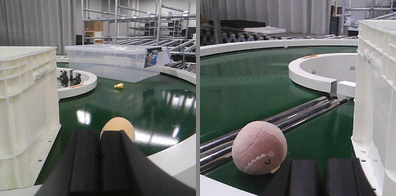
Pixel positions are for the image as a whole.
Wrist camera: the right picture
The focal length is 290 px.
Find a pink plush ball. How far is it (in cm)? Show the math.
Pixel: (260, 148)
Edge pixels: (232, 148), (287, 148)
Apparent span = 287 - 232 = 55 px
Actual span ≈ 8.2 cm
Distance from the camera = focal length × actual span / apparent span = 290 × 8.2 / 55 = 43.2 cm
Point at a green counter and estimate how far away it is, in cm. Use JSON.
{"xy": [209, 95], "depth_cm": 80.9}
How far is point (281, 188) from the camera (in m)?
0.09
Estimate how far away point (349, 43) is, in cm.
145.1
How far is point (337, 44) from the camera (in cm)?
144.8
